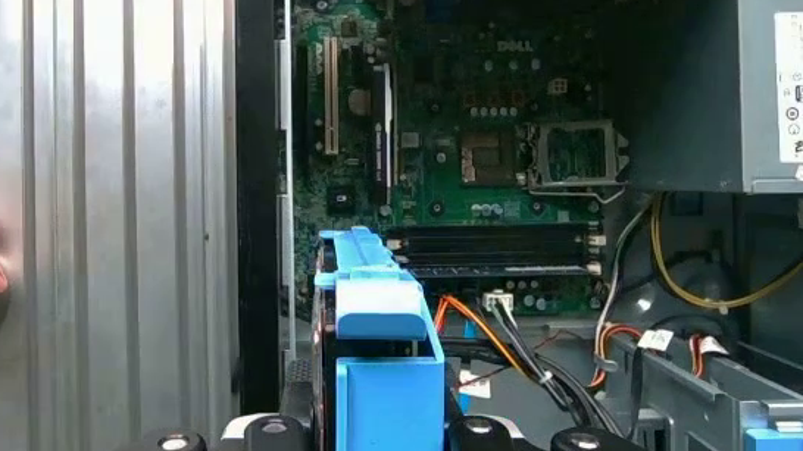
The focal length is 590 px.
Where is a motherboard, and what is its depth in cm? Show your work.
Pixel: (455, 135)
Endpoints: (456, 13), (459, 291)
Size in the image = √((459 - 456)² + (291 - 13)²) = 278 px
Physical size ≈ 20.7 cm
Depth = focal length × physical size / size in the image = 590 × 20.7 / 278 = 43.9 cm
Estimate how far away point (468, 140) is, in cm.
44.0
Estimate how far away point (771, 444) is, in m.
0.283
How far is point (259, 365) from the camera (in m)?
0.282
